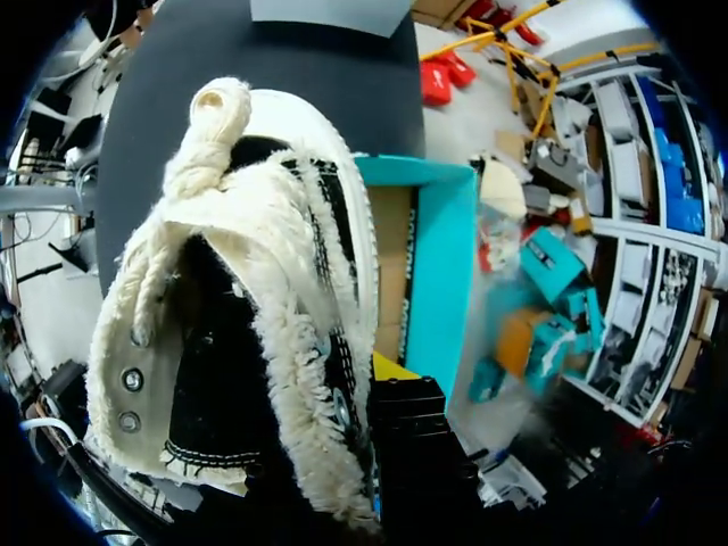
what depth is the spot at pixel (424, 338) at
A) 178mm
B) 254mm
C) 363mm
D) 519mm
C
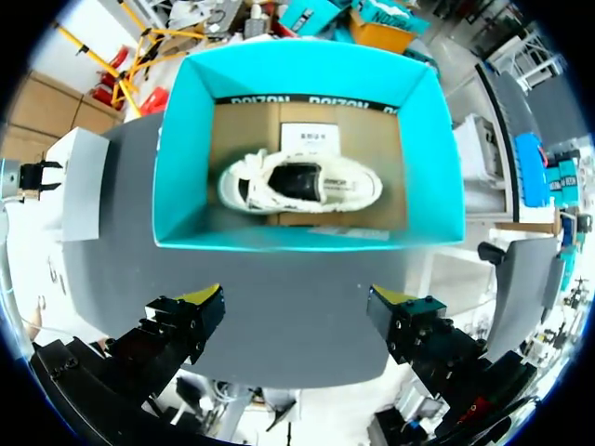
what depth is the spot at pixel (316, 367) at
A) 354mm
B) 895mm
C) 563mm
A
